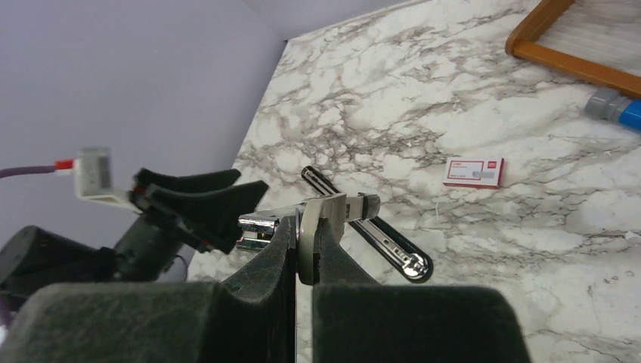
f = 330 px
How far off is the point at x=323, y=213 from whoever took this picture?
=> Roughly 146 mm.
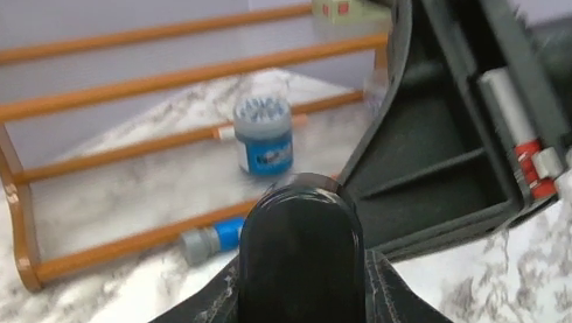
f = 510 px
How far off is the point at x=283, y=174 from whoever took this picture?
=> Roughly 596 mm.
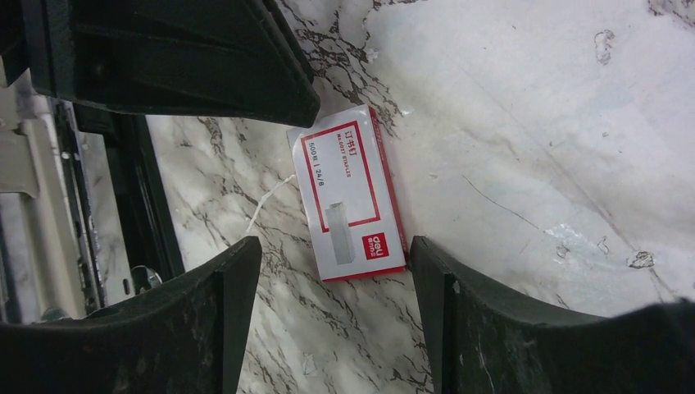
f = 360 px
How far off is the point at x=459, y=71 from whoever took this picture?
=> Roughly 145 mm.
